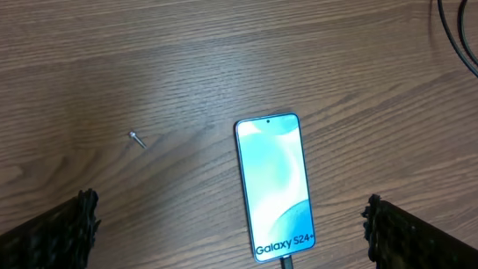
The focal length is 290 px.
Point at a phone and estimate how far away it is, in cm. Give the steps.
Position in the image: (269, 134)
Endpoints: (244, 191), (307, 183)
Size in pixels = sqrt((307 - 244)**2 + (191 - 183)**2) = 64 px
Actual size ~ 7.4 cm
Distance from the camera = focal length * actual size / size in pixels = 290 * 7.4 / 64 = 33.5 cm
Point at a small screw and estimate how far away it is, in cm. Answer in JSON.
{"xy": [132, 133], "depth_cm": 29.0}
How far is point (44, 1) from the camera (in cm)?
27.4
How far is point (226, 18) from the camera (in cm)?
31.8
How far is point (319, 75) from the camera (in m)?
0.344
